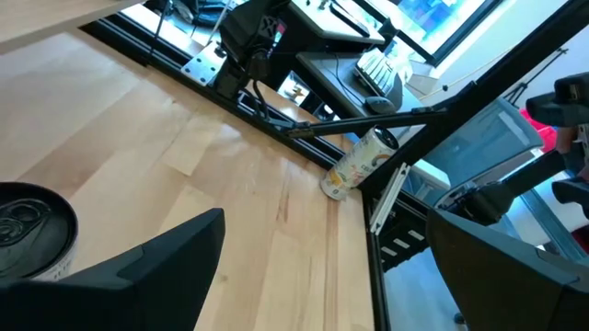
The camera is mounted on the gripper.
Measured at the fingertips, my distance to the white can at (x=375, y=148) is 40.1 cm.
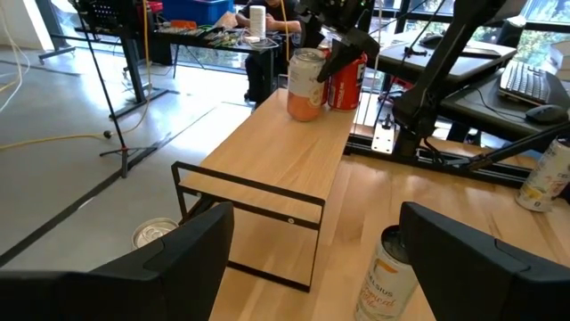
Measured at the fingertips, my distance to the can at (x=390, y=281) is 25.0 cm.
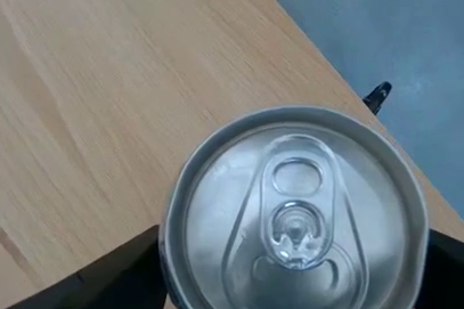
Measured at the fingertips, my distance to the can is 2.4 cm.
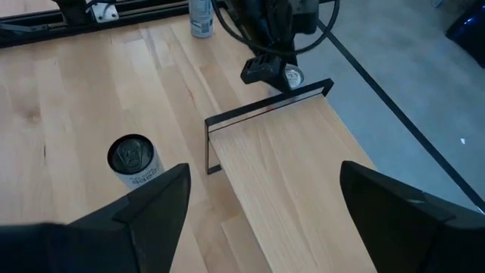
Measured at the fingertips, my distance to the can at (x=133, y=159) is 23.3 cm.
